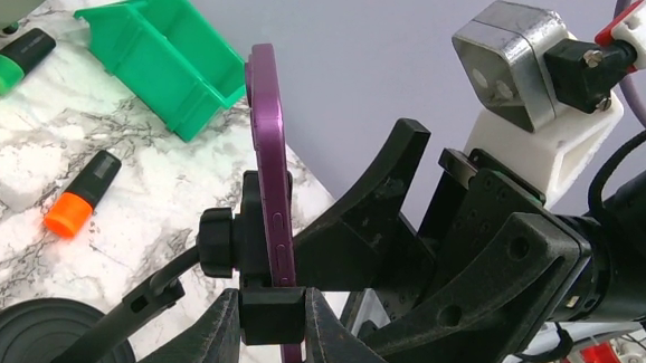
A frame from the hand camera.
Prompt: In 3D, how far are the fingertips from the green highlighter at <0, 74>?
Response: 363 millimetres

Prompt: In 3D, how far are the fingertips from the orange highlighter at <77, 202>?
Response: 274 millimetres

